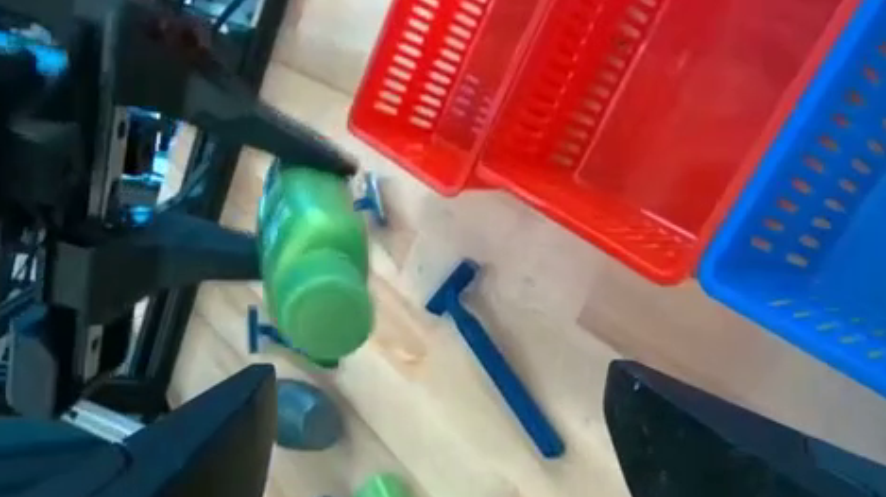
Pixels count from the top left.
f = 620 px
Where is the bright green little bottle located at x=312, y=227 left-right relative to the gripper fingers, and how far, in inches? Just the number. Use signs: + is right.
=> -1.2
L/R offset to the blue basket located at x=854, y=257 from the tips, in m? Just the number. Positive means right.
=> 0.146
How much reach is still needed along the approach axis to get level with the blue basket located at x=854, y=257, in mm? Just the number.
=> 103
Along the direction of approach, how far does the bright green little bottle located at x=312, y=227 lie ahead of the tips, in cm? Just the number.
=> 5.1
